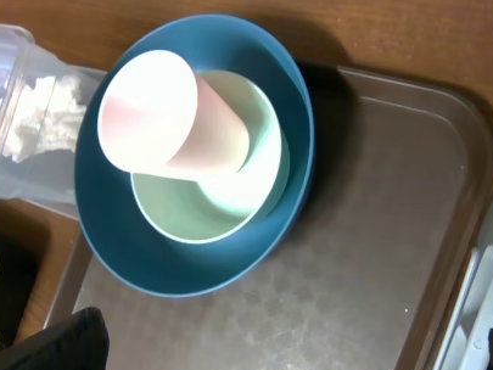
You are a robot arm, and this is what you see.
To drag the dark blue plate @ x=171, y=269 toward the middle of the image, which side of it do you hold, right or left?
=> right
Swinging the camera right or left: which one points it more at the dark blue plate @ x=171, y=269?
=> left
